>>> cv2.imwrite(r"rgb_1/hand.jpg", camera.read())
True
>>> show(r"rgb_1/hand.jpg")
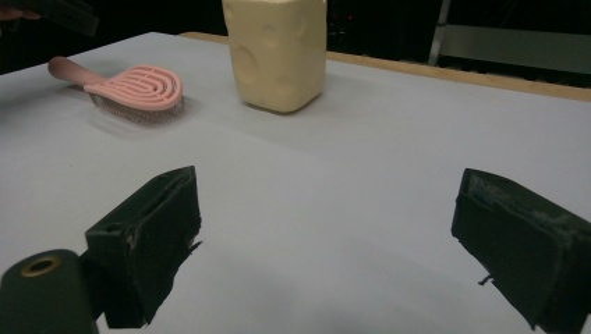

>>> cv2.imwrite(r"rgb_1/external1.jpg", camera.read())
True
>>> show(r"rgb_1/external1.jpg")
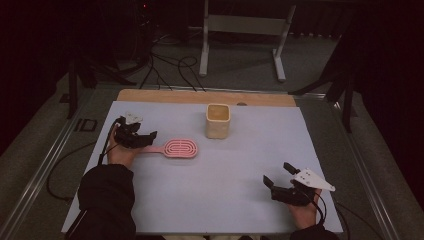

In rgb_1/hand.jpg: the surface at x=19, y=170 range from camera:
26.6 cm
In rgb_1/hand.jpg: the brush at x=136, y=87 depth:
32.5 cm
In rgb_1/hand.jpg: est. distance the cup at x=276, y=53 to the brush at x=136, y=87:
16.2 cm
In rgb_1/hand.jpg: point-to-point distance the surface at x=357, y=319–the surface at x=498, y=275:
9.3 cm
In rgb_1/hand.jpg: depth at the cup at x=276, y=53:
28.0 cm
